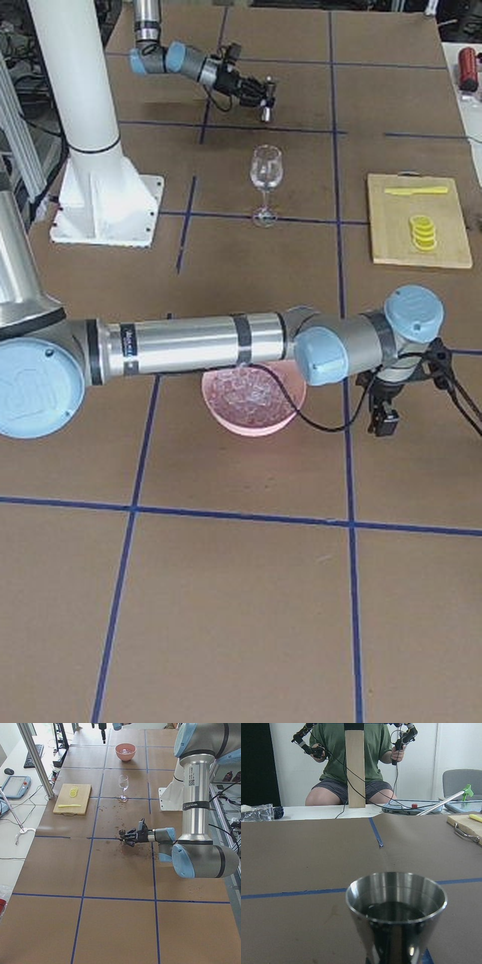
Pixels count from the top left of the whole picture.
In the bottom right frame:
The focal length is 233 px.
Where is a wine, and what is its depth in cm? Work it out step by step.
Location: (394, 911)
Opposite edges: (365, 911), (421, 911)
Apparent size = 421 - 365 = 56 px
True size ≈ 4.9 cm
Depth = focal length × true size / apparent size = 233 × 4.9 / 56 = 20.4 cm
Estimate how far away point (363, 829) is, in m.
0.610
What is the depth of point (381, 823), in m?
0.662
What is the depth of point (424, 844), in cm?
51.1
